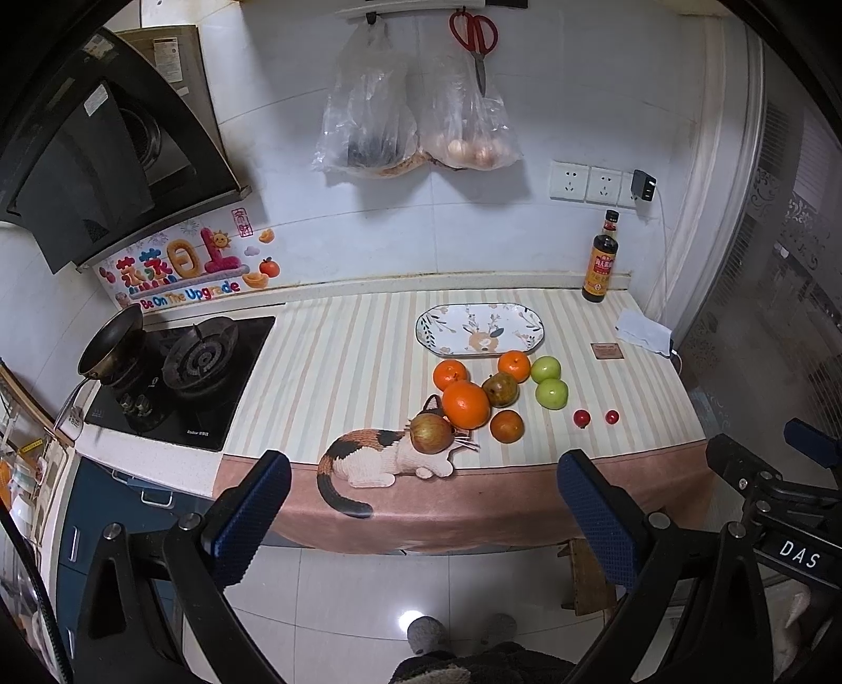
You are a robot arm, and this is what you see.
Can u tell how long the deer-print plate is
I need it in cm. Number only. 28.8
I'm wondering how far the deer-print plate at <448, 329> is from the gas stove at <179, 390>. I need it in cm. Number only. 71.2
